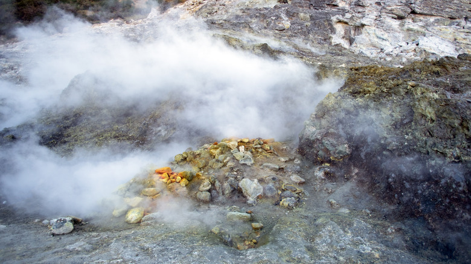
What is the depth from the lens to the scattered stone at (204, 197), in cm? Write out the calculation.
Edges: (196, 196), (211, 196)
True size across the line of sight ≈ 22.5 cm
Size in pixels = 211 − 196 = 15 px
Focal length ≈ 260 px
Distance = focal length × true size / size in pixels = 260 × 22.5 / 15 = 390.0 cm
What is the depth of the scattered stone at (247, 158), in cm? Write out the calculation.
Edges: (239, 161), (254, 161)
True size across the line of sight ≈ 26.8 cm
Size in pixels = 254 − 239 = 15 px
Distance = focal length × true size / size in pixels = 260 × 26.8 / 15 = 464.5 cm
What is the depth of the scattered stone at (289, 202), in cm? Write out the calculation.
Edges: (279, 202), (297, 202)
True size across the line of sight ≈ 25.9 cm
Size in pixels = 297 − 279 = 18 px
Distance = focal length × true size / size in pixels = 260 × 25.9 / 18 = 374.1 cm
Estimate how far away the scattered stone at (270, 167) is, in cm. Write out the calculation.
Edges: (262, 164), (279, 169)
True size across the line of sight ≈ 30.1 cm
Size in pixels = √((279 − 262)² + (169 − 164)²) = 18 px
Distance = focal length × true size / size in pixels = 260 × 30.1 / 18 = 434.8 cm
